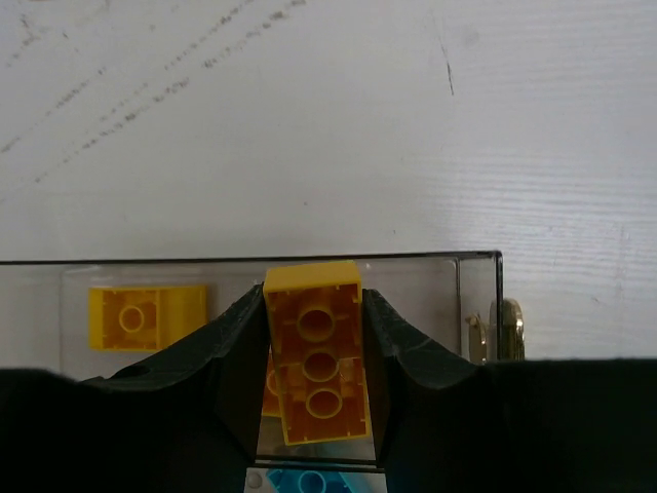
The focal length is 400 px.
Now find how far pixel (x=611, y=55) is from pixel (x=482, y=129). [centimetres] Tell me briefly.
Looks like 7.0 cm.
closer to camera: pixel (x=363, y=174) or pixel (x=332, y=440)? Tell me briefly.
Pixel (x=332, y=440) is in front.
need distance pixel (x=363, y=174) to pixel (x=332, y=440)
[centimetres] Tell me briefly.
Roughly 12.7 cm.
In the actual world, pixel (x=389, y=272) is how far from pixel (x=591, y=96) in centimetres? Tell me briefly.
Roughly 13.2 cm.
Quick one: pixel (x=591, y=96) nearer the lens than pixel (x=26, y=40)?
yep
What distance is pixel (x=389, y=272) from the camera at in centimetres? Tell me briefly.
It's 20.5 cm away.
